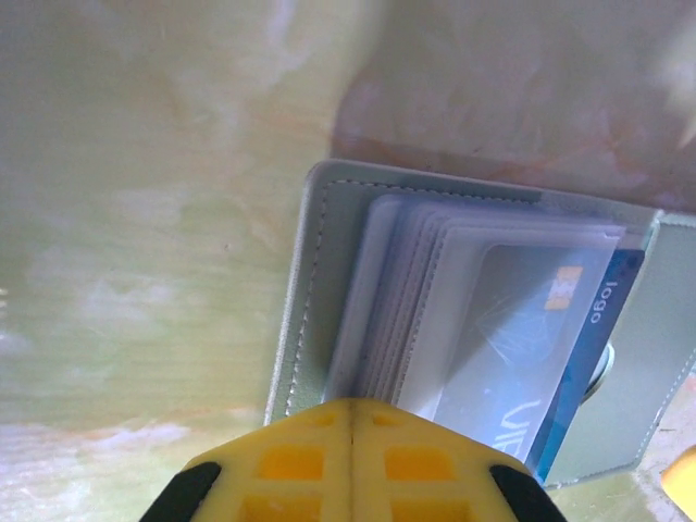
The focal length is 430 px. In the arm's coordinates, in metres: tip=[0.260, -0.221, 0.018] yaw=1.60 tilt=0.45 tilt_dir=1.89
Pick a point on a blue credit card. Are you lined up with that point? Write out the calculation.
Blue credit card: at (624, 265)
Going straight down, the gripper lands at: (340, 376)
Gap right in the picture ≈ 0.068 m
Gap up in the picture ≈ 0.024 m
Picture right, in the arm's axes = (cos(yaw), sin(yaw)) = (cos(1.60), sin(1.60)) = (-0.029, 1.000)
Picture up, in the arm's axes = (-sin(yaw), cos(yaw)) = (-1.000, -0.029)
Move = gap right * picture right + gap up * picture up = 0.068 * (-0.029, 1.000) + 0.024 * (-1.000, -0.029) = (-0.026, 0.067) m
Target = tip + move = (0.260, -0.221) + (-0.026, 0.067) = (0.234, -0.154) m
Length of the move = sqrt((-0.026)^2 + 0.067^2) = 0.072 m
Lined up (within 0.02 m)? 0.072 >= 0.02, so no
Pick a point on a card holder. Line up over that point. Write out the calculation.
Card holder: at (342, 190)
Going straight down, the gripper lands at: (340, 376)
Gap right in the picture ≈ -0.001 m
Gap up in the picture ≈ 0.045 m
Picture right, in the arm's axes = (cos(yaw), sin(yaw)) = (cos(1.60), sin(1.60)) = (-0.029, 1.000)
Picture up, in the arm's axes = (-sin(yaw), cos(yaw)) = (-1.000, -0.029)
Move = gap right * picture right + gap up * picture up = -0.001 * (-0.029, 1.000) + 0.045 * (-1.000, -0.029) = (-0.045, -0.002) m
Target = tip + move = (0.260, -0.221) + (-0.045, -0.002) = (0.215, -0.223) m
Length of the move = sqrt((-0.045)^2 + (-0.002)^2) = 0.045 m
Lined up to begin with (within 0.02 m)? 0.045 >= 0.02, so no
